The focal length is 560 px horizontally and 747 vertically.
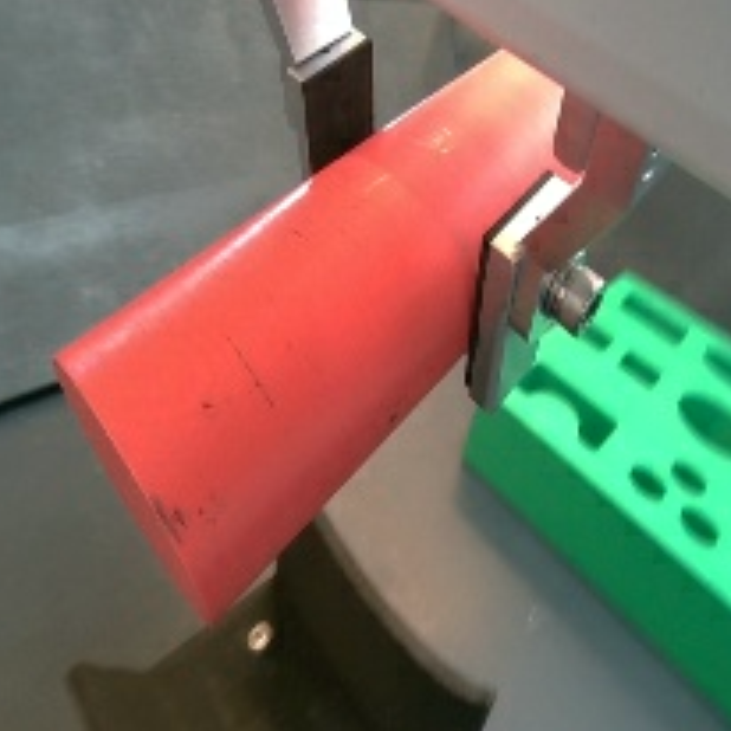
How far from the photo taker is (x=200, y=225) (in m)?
0.425

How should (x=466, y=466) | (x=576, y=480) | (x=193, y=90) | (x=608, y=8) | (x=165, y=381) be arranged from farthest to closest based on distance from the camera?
(x=193, y=90), (x=466, y=466), (x=576, y=480), (x=165, y=381), (x=608, y=8)

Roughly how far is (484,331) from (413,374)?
0.017 m

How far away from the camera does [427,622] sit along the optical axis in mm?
293

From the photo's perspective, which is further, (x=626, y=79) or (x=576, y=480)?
(x=576, y=480)

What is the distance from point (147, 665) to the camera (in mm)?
256

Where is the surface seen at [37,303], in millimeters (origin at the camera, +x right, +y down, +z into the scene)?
(-206, -29, 355)

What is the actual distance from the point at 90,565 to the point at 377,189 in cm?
24.4

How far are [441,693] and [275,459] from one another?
0.467 feet

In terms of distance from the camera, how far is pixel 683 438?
348mm

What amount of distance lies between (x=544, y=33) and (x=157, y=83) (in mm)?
421

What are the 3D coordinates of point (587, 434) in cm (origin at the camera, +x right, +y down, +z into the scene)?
(15.0, 3.5, 36.6)

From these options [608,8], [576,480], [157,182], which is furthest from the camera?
[157,182]

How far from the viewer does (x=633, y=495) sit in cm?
30.7

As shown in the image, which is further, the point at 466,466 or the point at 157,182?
the point at 157,182

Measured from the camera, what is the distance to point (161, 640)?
0.265 meters

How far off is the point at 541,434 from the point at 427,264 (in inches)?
9.45

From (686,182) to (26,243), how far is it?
1.761 feet

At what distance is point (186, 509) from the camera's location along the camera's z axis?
0.088 meters

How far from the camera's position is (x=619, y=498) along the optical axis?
0.994 ft

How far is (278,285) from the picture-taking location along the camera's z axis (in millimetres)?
101

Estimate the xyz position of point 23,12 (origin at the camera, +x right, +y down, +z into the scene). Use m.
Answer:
(-0.228, -0.177, 0.383)

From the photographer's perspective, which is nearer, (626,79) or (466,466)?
(626,79)
